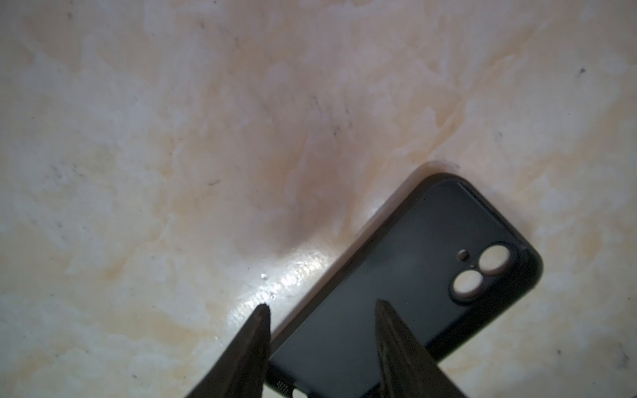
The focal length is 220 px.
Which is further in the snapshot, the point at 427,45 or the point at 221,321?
the point at 221,321

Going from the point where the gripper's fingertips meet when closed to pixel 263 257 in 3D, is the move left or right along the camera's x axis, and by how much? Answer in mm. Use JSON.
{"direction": "left", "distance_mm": 30}

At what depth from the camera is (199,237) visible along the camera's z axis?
0.114 meters

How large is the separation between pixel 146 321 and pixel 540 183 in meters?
0.221

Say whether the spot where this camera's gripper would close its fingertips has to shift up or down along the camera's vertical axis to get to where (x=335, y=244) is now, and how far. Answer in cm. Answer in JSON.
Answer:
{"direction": "up", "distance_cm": 2.6}

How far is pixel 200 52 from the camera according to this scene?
0.092m

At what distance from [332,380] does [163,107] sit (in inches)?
6.52

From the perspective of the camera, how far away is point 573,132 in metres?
0.102

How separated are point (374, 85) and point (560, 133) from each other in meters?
0.089

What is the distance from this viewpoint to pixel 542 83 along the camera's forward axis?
0.316 ft

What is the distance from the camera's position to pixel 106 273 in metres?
0.119

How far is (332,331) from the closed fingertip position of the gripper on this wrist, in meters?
0.036

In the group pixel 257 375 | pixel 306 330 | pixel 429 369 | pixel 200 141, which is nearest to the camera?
pixel 429 369

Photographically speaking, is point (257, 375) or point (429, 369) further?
point (257, 375)

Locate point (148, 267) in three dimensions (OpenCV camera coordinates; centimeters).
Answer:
(-9.3, 3.6, 11.9)

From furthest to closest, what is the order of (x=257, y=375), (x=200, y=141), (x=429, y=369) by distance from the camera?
(x=200, y=141) → (x=257, y=375) → (x=429, y=369)

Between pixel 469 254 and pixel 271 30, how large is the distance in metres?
0.134

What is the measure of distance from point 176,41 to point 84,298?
0.452 ft

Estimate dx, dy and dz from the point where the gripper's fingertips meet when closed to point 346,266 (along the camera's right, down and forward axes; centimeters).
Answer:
(1.3, -1.5, 2.4)

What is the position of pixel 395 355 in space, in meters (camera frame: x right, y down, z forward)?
(0.024, 0.050, 0.073)

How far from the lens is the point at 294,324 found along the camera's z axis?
0.125m

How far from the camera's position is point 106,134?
0.101 m

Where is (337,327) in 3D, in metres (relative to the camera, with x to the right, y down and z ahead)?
(0.008, 0.069, 0.123)

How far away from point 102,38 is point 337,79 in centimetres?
9.7

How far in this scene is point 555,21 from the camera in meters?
0.090

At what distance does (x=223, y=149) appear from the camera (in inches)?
4.05
